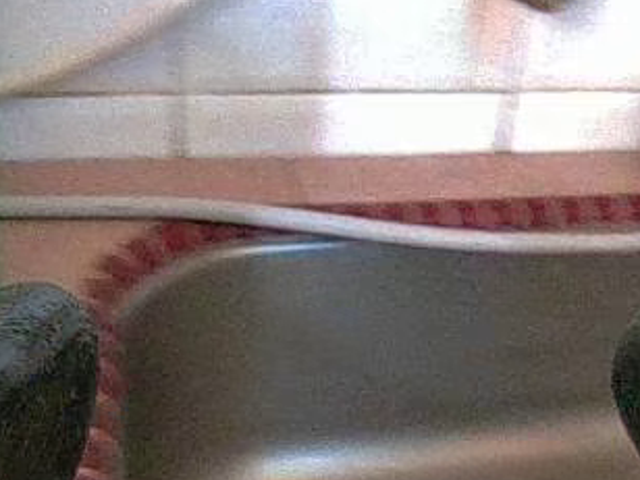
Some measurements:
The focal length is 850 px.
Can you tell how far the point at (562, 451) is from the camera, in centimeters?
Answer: ~47.8 cm
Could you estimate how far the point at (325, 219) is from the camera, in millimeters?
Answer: ~394 mm
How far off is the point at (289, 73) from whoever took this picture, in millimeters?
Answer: ~448 mm
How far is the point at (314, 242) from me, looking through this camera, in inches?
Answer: ~15.6 in
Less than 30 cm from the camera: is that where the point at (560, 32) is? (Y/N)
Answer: N
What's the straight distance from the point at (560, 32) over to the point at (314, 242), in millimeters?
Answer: ~191 mm
